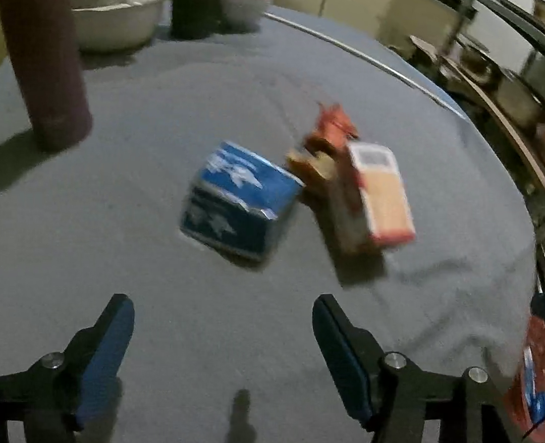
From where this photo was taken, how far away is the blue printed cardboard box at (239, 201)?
about 20.9 centimeters
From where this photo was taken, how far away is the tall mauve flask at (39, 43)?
about 15.7 centimeters
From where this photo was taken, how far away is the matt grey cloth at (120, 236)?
about 21.3 centimeters
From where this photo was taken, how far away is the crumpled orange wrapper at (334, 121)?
about 32.3 centimeters
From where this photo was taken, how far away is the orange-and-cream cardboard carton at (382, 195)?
about 22.5 centimeters
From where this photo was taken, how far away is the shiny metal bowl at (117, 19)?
about 30.5 centimeters
